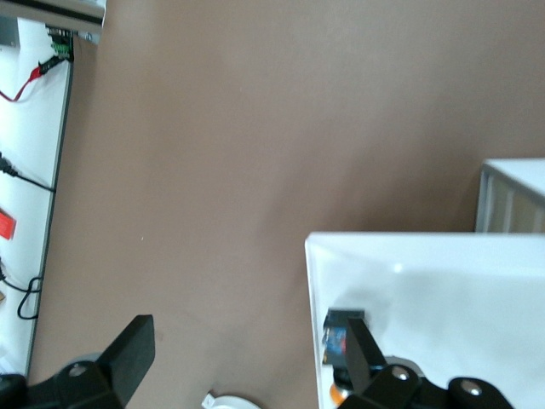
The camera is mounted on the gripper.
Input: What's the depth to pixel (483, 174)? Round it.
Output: 0.41 metres.
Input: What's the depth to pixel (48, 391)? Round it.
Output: 0.10 metres.
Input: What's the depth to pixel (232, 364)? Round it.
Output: 0.65 metres.
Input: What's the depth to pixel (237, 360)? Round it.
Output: 0.64 metres.
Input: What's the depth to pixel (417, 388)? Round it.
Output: 0.10 metres.
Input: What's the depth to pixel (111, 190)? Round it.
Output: 0.59 metres.
